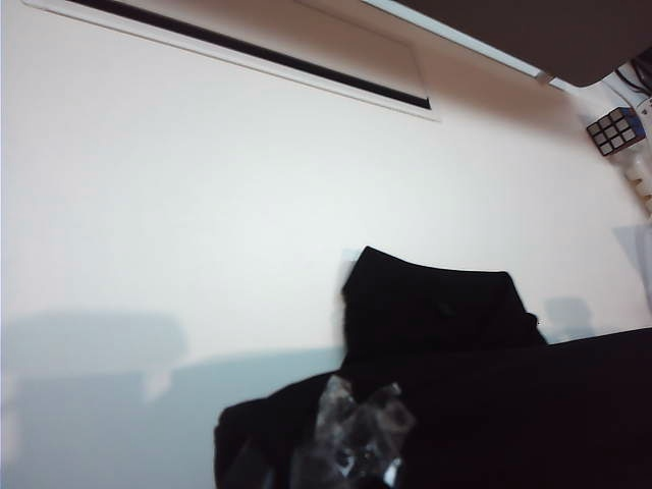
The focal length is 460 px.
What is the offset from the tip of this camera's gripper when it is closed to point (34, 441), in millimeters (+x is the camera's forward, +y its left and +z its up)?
(115, 127, -51)

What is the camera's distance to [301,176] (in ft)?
1.223

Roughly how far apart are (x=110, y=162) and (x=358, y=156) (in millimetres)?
213

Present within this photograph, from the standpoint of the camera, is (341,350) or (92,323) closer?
(92,323)

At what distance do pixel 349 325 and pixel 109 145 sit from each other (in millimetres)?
194

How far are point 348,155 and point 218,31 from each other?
0.149 m

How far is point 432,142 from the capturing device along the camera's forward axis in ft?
1.662

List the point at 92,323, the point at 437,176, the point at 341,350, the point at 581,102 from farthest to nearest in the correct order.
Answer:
the point at 581,102
the point at 437,176
the point at 341,350
the point at 92,323

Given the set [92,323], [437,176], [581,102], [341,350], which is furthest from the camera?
[581,102]

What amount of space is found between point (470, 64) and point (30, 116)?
54.8cm

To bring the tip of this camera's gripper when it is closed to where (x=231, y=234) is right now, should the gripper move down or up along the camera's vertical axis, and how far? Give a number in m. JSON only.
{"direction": "up", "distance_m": 0.045}

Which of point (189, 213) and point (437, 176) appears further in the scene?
point (437, 176)

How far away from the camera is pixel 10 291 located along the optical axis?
22.9 centimetres

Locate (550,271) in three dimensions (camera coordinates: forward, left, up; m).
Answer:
(0.536, -0.249, -0.030)

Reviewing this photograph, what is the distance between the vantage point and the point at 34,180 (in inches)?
10.11

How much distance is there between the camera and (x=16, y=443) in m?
0.206

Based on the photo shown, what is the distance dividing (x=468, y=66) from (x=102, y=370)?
0.584 m

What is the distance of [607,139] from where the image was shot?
775mm

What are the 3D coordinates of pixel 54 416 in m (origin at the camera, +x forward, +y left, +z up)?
(0.219, 0.132, -0.080)

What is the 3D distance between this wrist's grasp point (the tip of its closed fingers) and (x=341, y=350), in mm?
234

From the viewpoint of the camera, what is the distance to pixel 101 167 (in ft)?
0.924

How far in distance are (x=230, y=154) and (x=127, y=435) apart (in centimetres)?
19.7

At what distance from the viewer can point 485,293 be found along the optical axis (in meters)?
0.409

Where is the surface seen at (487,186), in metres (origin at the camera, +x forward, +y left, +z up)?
(0.534, -0.176, 0.068)

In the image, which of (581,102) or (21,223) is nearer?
(21,223)

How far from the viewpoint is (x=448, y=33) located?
641mm

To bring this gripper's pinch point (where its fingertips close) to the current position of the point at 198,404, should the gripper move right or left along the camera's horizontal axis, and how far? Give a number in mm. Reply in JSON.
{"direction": "left", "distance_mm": 66}
